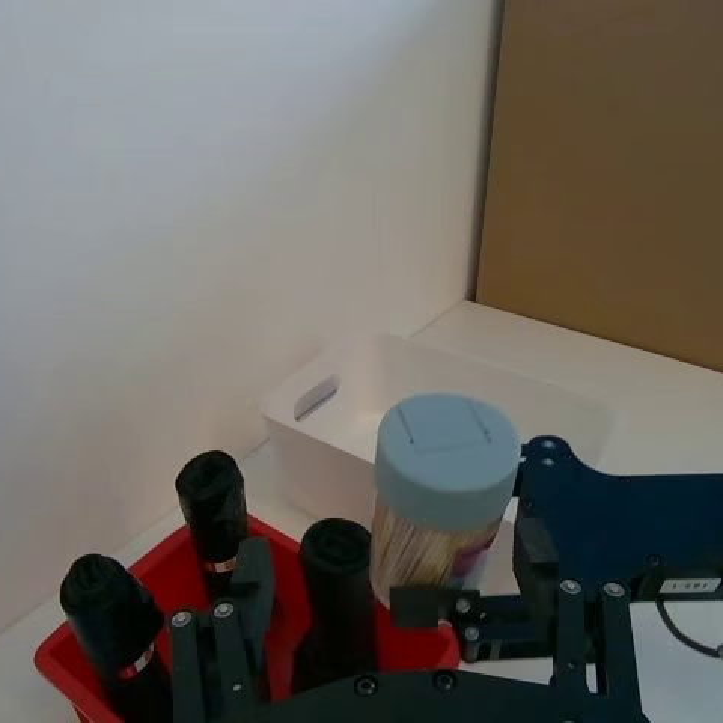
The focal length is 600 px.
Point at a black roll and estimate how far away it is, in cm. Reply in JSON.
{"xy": [210, 488], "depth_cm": 39.7}
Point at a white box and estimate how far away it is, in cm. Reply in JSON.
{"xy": [324, 413], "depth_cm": 66.1}
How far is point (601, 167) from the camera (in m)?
0.816
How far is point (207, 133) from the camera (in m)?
0.506
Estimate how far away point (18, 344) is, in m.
0.426
